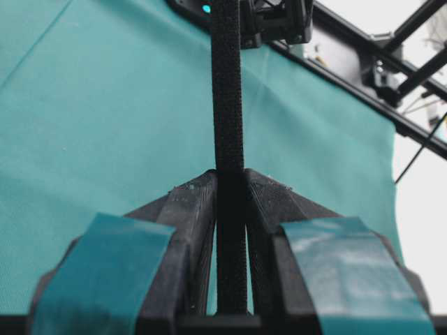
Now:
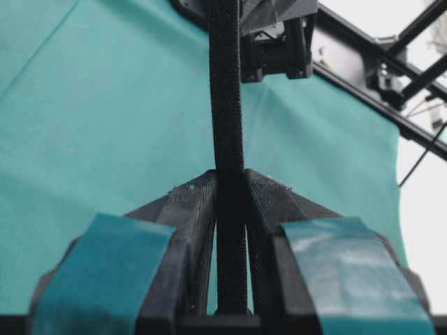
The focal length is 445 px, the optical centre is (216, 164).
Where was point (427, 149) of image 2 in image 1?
[422, 146]
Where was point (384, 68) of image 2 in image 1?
[380, 65]
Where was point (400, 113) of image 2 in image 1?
[396, 110]
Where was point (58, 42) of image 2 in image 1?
[52, 40]
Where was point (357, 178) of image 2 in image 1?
[354, 175]
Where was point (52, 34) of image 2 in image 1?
[46, 32]
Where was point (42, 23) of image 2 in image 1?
[36, 21]
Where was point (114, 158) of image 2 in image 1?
[109, 157]
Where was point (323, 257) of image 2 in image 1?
on the gripper
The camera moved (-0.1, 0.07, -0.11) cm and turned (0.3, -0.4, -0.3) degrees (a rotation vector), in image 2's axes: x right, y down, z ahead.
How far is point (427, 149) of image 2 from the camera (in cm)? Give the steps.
In image 1: (422, 146)
Lens distortion: small
Corrected for the turn = (422, 146) rotated by (-0.3, 0.4, 0.3) degrees = (426, 149)
Disparity in x = 426 - 427 = -1 px, too small to triangulate
Estimated depth ≈ 55.9 cm
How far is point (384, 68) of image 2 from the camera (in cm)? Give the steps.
In image 1: (380, 65)
Lens distortion: small
Corrected for the turn = (380, 65) rotated by (-0.3, 0.4, 0.3) degrees = (384, 68)
Disparity in x = 384 - 384 = 0 px, too small to triangulate
Estimated depth ≈ 78.1 cm
